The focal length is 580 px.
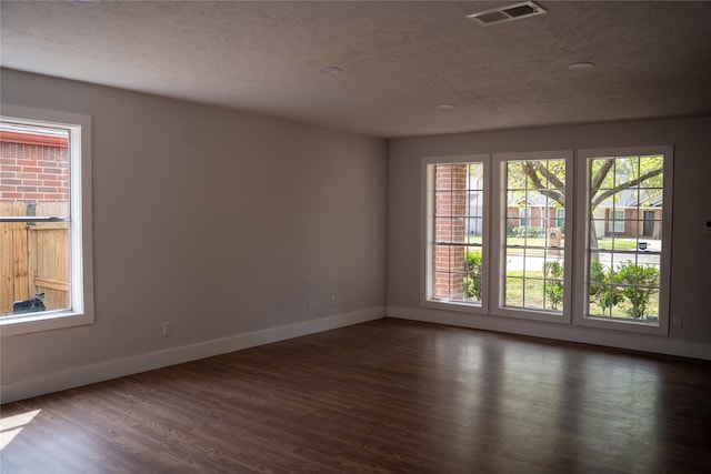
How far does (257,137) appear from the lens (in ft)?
20.1

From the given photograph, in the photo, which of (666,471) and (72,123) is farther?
(72,123)

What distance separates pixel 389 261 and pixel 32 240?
466 centimetres

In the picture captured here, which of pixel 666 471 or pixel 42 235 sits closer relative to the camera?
pixel 666 471

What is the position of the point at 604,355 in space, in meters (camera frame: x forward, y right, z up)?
(5.94, 2.55, -1.21)

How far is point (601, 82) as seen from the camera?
14.6 feet

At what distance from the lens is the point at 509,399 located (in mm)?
4512

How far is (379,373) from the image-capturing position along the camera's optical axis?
17.1 ft

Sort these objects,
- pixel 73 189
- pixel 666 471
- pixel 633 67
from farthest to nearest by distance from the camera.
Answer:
pixel 73 189 > pixel 633 67 > pixel 666 471

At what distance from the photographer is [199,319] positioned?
5.65 meters

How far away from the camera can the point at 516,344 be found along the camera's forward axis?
6.40 meters

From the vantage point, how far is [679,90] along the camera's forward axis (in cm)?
469

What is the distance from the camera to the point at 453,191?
766 centimetres

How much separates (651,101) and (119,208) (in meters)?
4.73

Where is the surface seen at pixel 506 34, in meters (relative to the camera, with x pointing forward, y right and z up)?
(3.33, 0.86, 1.16)

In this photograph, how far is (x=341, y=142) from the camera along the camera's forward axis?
726cm

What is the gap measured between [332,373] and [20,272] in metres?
2.65

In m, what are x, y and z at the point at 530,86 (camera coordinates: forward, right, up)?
(4.62, 1.39, 1.20)

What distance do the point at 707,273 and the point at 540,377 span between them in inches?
90.3

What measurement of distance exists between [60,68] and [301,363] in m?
3.19

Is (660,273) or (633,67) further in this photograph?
(660,273)

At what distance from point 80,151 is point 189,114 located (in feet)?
3.71

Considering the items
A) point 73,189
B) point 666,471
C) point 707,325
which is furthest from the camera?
point 707,325
